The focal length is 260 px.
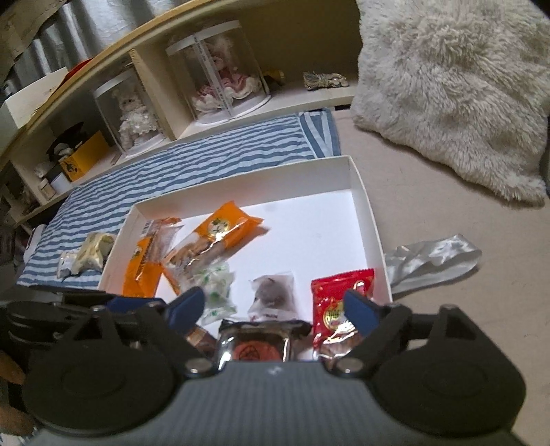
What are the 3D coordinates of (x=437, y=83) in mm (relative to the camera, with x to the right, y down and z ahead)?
(206, -190, 233)

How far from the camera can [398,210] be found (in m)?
0.289

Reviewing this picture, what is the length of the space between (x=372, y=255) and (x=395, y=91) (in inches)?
9.68

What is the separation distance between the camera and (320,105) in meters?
0.478

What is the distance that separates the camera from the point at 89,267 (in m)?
0.354

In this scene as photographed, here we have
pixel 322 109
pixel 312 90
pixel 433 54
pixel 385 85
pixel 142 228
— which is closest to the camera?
pixel 433 54

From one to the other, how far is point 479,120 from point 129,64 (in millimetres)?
704

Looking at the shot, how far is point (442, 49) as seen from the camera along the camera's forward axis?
0.197 meters

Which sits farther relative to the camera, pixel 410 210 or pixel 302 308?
pixel 410 210

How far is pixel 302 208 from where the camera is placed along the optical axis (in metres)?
0.315

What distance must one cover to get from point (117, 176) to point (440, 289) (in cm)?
67.2

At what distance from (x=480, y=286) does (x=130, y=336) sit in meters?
0.297

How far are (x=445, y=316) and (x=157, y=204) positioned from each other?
14.63 inches

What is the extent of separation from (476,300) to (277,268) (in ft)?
0.719

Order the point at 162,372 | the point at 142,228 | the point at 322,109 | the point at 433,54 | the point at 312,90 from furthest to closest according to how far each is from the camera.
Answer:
the point at 312,90, the point at 322,109, the point at 142,228, the point at 433,54, the point at 162,372

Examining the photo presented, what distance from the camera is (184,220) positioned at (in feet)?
1.200

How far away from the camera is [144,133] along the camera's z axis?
567mm

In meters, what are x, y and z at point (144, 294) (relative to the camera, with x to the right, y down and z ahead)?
(-0.159, 0.076, 0.280)

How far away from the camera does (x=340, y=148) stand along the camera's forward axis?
394mm

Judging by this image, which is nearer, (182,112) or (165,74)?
(165,74)

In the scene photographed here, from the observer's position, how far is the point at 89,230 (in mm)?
429

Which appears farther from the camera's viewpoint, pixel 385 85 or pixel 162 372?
pixel 385 85

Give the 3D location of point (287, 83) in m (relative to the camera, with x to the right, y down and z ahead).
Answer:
(0.035, -0.411, 0.613)
